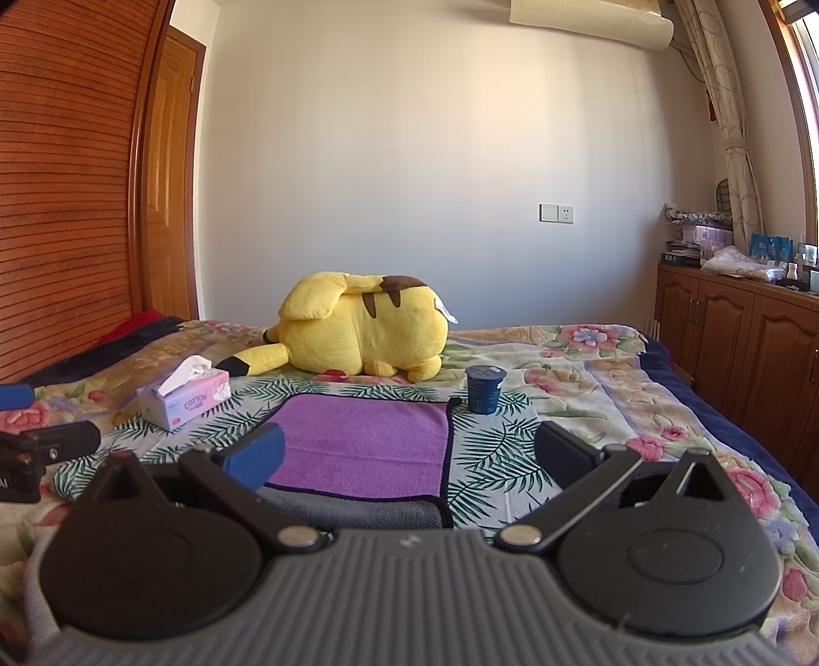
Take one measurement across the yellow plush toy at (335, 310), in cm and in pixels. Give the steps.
Physical size ≈ 21.6 cm
Opposite edges: (334, 369), (337, 272)
Size in the image = √((337 − 334)² + (369 − 272)²) = 97 px
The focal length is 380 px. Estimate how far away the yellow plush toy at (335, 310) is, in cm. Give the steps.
Depth = focal length × physical size ÷ size in the image = 380 × 21.6 ÷ 97 = 84.6 cm
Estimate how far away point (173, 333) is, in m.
0.940
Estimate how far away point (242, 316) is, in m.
1.980
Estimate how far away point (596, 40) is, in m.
1.365
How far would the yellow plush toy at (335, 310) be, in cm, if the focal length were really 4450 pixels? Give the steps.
Depth = focal length × physical size ÷ size in the image = 4450 × 21.6 ÷ 97 = 990.9 cm
